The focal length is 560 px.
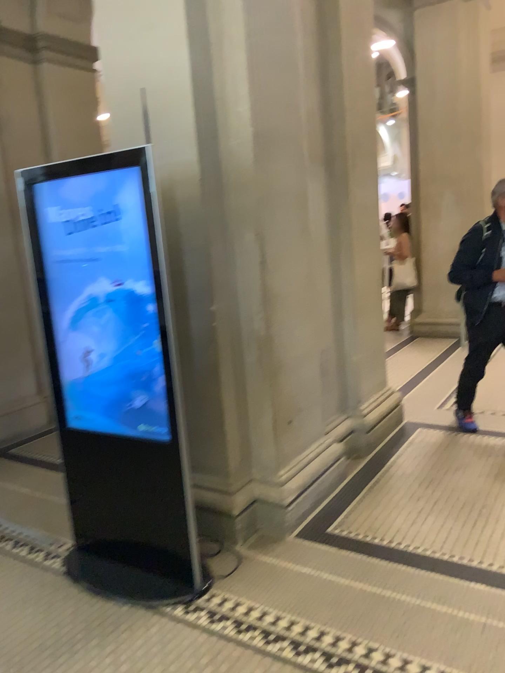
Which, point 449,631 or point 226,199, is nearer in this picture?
point 449,631

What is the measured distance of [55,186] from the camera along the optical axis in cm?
236

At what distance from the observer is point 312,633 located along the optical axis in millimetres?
2076

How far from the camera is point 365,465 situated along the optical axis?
3436mm

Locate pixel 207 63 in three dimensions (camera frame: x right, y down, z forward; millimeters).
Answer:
(-208, -1232, 2547)

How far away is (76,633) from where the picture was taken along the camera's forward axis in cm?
218

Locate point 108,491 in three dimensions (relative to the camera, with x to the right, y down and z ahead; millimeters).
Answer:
(-661, 713, 2545)

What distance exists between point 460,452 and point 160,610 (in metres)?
2.12

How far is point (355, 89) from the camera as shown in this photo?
11.5ft

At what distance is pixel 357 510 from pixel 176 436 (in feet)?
3.87

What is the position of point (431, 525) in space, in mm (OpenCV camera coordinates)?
(865, 931, 2730)

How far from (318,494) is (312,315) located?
0.98m

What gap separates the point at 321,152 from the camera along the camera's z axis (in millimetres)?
3258

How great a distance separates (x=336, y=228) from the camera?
11.5ft

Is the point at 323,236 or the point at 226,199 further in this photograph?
the point at 323,236

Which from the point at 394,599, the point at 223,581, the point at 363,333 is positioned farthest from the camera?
the point at 363,333

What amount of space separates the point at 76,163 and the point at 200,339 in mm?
948

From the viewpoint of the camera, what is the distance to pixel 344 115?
11.3ft

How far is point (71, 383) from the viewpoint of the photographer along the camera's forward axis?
2.56m

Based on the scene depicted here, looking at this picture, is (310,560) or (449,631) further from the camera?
(310,560)

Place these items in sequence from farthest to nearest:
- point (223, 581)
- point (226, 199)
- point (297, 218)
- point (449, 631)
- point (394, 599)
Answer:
point (297, 218)
point (226, 199)
point (223, 581)
point (394, 599)
point (449, 631)

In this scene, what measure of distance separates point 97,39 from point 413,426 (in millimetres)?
3131

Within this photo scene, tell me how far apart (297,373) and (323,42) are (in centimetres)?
191
